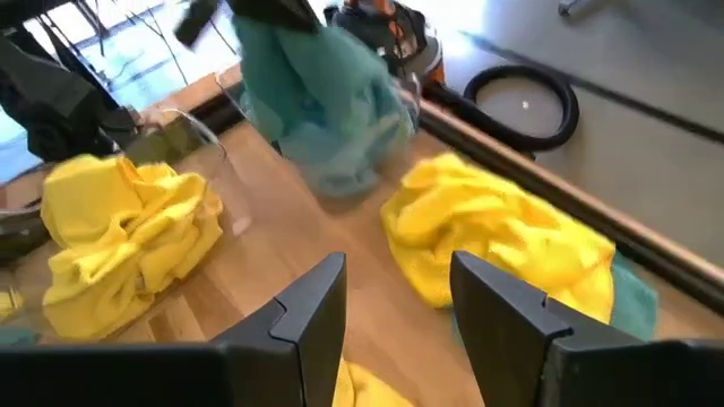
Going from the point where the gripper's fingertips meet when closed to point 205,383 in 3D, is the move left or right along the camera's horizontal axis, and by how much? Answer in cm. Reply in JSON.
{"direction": "left", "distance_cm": 2.6}

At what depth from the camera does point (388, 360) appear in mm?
338

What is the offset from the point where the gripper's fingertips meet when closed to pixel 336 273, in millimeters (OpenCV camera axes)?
(-18, -2, -21)

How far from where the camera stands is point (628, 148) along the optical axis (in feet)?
4.827

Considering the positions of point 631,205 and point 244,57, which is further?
point 631,205

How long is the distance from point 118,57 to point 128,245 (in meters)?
3.139

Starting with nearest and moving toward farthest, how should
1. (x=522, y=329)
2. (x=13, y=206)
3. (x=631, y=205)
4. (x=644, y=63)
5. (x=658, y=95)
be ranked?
(x=522, y=329)
(x=13, y=206)
(x=631, y=205)
(x=658, y=95)
(x=644, y=63)

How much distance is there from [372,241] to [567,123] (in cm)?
142.3

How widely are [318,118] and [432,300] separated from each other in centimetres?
22.0

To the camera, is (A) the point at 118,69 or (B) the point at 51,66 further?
(A) the point at 118,69

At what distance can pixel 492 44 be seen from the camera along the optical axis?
2054 mm

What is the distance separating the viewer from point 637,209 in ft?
4.282

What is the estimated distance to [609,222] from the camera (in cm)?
36.4

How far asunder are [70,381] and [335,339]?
5.7 centimetres

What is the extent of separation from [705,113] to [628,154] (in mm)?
414

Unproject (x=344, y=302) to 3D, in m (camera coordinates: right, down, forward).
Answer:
(-0.006, 0.026, 0.097)

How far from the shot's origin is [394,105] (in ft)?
1.324

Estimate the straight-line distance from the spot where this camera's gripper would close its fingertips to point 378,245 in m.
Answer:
0.304

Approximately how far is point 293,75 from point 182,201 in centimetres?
19.4

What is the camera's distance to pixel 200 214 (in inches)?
16.70

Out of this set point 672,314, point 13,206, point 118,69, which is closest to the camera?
point 672,314

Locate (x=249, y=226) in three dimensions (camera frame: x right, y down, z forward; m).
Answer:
(-0.150, 0.028, 0.460)

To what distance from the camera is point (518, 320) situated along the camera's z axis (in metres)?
0.068

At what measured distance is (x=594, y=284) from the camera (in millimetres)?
311

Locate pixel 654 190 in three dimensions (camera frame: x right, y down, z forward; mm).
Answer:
(1055, -50, 1341)

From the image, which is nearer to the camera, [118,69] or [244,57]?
[244,57]

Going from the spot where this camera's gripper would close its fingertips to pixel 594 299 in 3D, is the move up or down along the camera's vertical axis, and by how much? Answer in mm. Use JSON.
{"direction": "down", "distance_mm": 61}
